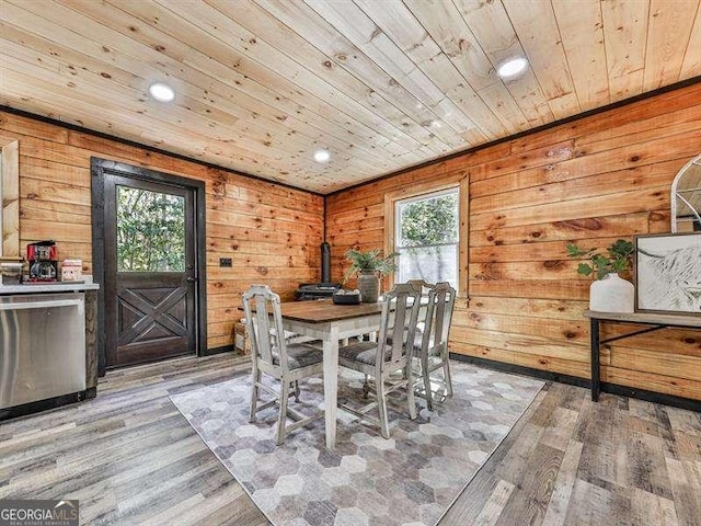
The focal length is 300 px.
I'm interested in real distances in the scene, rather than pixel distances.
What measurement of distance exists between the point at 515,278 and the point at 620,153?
1.34 m

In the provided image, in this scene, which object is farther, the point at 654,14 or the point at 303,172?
the point at 303,172

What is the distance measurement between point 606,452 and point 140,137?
4.53 meters

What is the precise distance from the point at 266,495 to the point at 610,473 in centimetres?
175

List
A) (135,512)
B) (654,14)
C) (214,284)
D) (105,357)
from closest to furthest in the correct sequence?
(135,512), (654,14), (105,357), (214,284)

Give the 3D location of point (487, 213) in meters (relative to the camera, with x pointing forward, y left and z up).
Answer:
(3.30, -1.49, 0.54)

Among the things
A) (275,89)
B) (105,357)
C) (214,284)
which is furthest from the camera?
(214,284)

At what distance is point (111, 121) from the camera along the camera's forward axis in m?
2.77

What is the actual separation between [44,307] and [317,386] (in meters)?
2.21

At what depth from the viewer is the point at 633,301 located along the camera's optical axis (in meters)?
2.33

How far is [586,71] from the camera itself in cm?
212

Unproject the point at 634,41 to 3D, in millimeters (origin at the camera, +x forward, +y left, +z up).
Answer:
(1826, -1706, 1331)

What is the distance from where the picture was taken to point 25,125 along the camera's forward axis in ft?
8.68

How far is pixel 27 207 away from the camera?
8.69 feet

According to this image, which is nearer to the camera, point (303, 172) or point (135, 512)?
point (135, 512)

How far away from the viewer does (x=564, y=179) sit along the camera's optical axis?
2.82 m

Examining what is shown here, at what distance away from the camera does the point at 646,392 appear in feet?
7.98

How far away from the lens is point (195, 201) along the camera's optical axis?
12.3ft

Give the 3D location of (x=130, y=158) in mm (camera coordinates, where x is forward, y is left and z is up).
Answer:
(3219, 2323, 1106)

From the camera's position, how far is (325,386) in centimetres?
183

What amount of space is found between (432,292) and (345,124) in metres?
1.74

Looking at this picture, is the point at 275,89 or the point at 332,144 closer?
the point at 275,89

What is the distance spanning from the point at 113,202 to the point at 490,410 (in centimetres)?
402
